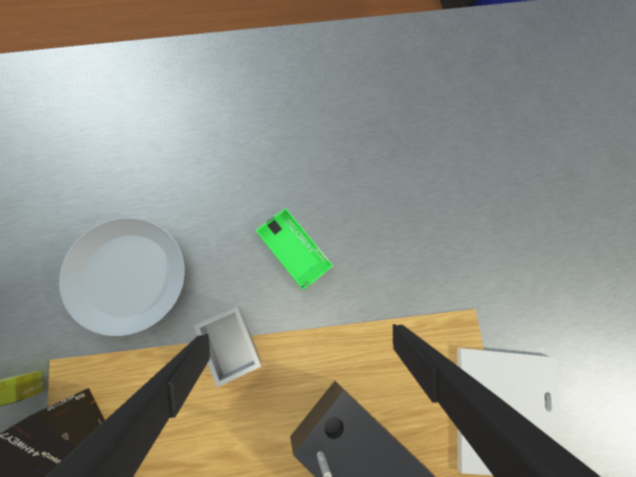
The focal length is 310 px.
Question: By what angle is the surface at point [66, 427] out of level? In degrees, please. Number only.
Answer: 90

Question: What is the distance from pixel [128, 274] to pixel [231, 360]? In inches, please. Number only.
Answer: 7.4

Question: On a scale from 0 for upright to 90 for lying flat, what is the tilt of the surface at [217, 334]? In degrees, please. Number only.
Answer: 90

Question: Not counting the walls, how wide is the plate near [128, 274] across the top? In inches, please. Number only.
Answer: 6.2

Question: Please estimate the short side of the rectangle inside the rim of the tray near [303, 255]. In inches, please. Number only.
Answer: 2.1

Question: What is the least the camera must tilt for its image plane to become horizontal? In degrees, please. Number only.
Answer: 15

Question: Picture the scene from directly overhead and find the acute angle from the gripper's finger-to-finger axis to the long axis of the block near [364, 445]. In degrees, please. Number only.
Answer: 45

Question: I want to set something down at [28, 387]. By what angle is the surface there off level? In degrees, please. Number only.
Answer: 90

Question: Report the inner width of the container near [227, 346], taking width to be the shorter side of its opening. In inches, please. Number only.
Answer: 1.9

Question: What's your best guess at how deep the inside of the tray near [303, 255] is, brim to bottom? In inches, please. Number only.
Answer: 0.4

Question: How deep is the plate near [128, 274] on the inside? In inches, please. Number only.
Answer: 0.6

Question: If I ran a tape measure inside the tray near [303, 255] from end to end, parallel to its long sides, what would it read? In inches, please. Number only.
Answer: 4.3

